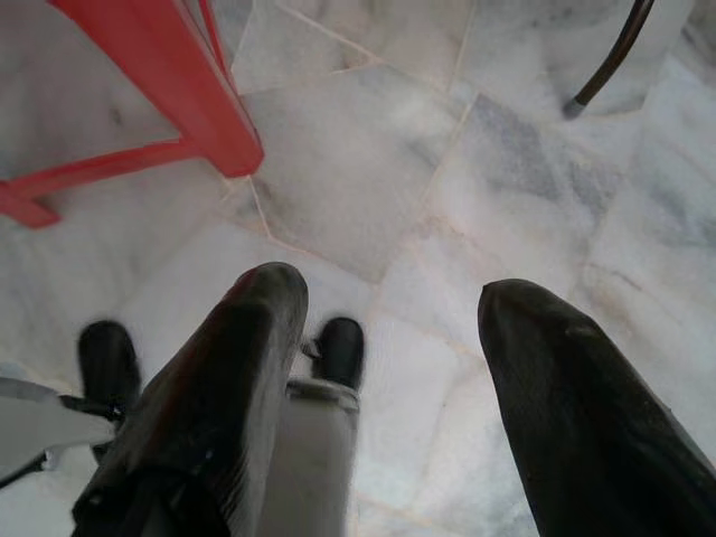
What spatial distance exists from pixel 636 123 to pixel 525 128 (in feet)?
0.602

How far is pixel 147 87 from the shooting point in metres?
0.384

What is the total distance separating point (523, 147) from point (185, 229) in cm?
50.9

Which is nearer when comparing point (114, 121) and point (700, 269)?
point (114, 121)

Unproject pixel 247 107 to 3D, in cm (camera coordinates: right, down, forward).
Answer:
(-15.0, -21.9, 63.9)

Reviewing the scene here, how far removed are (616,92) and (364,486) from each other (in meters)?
0.706

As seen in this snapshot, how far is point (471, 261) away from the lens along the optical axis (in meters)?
0.661

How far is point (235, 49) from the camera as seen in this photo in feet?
2.100

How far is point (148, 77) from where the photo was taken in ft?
1.220

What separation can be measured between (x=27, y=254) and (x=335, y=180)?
423mm

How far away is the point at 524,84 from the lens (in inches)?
26.84

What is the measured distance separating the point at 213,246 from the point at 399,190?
27.7cm

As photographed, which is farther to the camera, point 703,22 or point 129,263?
point 703,22

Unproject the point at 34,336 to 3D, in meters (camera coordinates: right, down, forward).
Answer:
(-0.423, 0.099, 0.597)

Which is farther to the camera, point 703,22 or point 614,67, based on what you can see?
point 703,22

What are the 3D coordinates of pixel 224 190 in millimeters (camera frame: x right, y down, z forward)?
(-180, -100, 629)

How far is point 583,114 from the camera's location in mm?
689

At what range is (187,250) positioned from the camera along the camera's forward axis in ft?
2.032

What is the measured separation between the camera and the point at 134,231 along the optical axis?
613 millimetres

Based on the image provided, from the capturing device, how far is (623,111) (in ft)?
2.285

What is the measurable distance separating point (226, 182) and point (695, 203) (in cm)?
72.5
